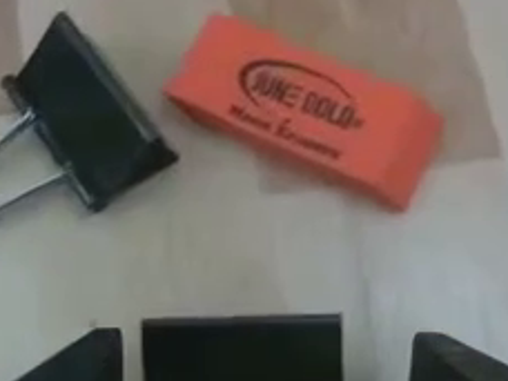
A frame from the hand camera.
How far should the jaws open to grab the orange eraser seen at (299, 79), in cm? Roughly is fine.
2 cm
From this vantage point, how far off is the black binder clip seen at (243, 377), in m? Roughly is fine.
0.12 m
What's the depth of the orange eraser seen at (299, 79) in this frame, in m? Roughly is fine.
0.14 m
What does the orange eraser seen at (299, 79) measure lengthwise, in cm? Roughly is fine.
5 cm
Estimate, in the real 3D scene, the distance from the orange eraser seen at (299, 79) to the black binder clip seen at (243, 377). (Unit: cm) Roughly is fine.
6 cm
